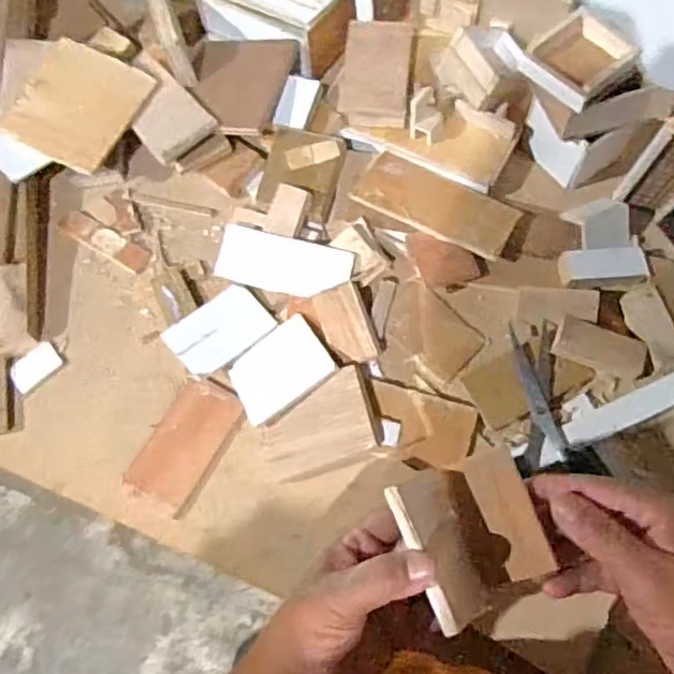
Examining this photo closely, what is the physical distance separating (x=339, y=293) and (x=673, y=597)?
297 mm

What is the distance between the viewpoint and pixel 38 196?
0.585 metres

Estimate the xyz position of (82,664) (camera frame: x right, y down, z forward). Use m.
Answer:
(-0.477, 0.617, 1.239)

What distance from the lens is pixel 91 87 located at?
570mm

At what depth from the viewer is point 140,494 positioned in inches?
19.21

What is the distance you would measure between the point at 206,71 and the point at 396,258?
24.6 centimetres

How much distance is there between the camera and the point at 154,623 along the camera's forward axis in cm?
126.1

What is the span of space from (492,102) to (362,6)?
14.8 centimetres

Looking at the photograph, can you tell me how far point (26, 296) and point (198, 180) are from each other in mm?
173

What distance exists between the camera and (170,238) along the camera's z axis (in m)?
0.569

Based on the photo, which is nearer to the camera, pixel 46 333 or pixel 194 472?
pixel 194 472

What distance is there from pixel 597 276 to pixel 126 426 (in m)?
0.387

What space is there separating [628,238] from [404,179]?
19.1 cm

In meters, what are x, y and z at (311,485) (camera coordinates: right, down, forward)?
(-0.018, 0.110, 0.476)

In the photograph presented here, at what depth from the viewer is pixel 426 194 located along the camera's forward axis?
53.3 cm

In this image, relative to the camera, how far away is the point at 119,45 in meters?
0.616

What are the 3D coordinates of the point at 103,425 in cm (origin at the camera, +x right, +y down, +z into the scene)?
(-18.0, 6.8, 51.0)

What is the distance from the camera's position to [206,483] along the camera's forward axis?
48.8 cm

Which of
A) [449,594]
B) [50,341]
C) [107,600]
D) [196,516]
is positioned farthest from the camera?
[107,600]

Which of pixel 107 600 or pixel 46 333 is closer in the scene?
pixel 46 333

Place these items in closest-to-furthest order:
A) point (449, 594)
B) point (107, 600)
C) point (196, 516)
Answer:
1. point (449, 594)
2. point (196, 516)
3. point (107, 600)

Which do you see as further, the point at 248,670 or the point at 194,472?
the point at 194,472

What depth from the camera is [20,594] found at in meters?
1.276
